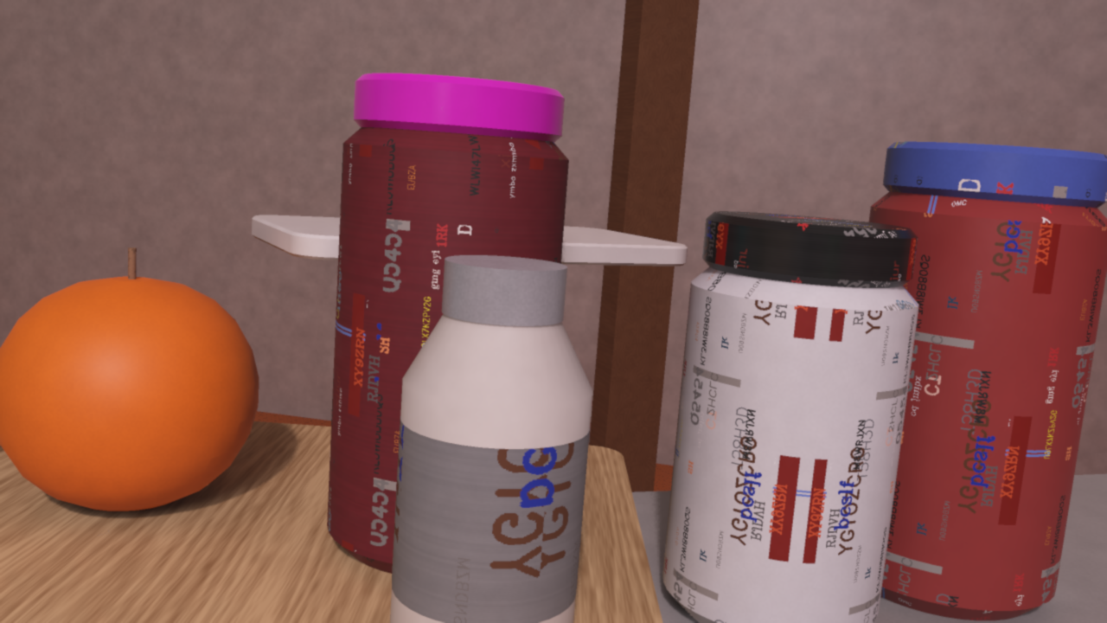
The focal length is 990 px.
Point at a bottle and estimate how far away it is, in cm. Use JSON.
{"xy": [492, 452], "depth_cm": 22.6}
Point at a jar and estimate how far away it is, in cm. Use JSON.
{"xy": [992, 369], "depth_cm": 27.6}
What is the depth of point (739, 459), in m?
0.258
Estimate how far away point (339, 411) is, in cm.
29.4
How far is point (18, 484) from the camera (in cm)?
34.2
